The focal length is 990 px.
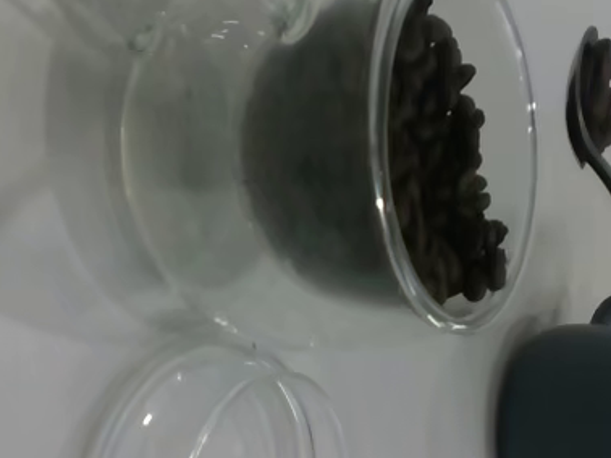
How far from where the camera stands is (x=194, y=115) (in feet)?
0.87

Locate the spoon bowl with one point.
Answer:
(594, 102)

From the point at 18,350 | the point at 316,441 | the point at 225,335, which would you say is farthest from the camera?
the point at 316,441

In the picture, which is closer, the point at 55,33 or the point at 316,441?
the point at 55,33

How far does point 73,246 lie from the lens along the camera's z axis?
0.24 metres

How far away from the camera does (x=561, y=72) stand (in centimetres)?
50.4

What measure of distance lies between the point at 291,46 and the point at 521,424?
0.806 ft

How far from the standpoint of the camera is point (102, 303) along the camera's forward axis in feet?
0.81

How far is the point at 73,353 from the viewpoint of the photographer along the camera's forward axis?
9.39 inches

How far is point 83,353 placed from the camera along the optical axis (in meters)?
0.24

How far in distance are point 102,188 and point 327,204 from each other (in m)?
0.07

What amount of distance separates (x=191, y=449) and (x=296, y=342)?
0.06m

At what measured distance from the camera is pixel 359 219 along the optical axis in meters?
0.20

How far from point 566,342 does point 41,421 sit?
10.25 inches

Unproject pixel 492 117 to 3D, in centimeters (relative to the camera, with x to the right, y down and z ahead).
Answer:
(4.9, -2.9, 25.5)

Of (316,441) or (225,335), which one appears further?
(316,441)

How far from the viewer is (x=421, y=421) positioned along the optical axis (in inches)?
14.66

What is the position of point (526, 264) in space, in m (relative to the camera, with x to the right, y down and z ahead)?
(0.103, 0.017, 0.457)
